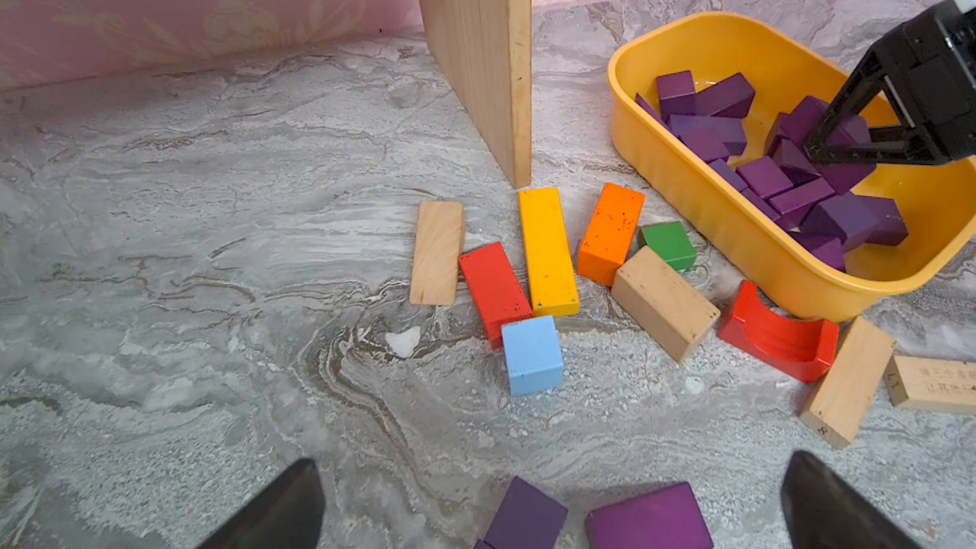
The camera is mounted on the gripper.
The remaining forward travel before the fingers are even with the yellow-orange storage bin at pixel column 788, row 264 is 16.7 cm.
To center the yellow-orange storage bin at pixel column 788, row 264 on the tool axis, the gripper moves 13.5 cm right and 6.1 cm down.
